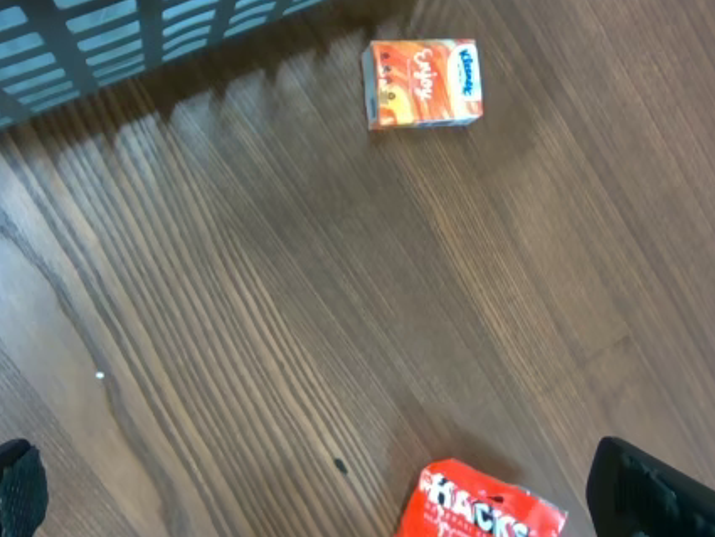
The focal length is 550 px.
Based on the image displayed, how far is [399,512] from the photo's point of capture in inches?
14.85

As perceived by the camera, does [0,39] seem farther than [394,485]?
No

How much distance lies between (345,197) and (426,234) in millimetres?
63

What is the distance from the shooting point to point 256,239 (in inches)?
13.74

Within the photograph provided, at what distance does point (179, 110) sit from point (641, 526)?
1.065 ft

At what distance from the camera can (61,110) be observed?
0.314m

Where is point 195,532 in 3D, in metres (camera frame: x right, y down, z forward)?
(-0.103, 0.168, 0.338)

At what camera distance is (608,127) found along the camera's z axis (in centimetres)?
42.7

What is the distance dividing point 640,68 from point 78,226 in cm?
42.2

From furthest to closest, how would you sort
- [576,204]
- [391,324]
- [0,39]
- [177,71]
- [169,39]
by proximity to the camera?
[576,204]
[391,324]
[177,71]
[169,39]
[0,39]

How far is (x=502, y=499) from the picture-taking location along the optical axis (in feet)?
1.174

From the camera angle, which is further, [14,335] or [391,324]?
[391,324]

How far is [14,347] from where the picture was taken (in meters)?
0.307

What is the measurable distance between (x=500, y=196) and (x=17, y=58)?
30.8cm

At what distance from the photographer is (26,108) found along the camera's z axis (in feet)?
0.860

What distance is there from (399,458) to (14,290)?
10.60 inches

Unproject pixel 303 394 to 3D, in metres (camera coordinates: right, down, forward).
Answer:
(-0.036, 0.083, 0.358)

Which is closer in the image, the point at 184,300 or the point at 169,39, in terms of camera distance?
the point at 169,39

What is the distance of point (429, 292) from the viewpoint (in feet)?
1.260

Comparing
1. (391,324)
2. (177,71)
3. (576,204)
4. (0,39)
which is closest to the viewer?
(0,39)

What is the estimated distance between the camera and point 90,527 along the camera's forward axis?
0.319m

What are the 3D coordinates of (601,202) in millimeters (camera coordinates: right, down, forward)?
(183, -49, 425)

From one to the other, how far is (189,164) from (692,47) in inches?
15.75
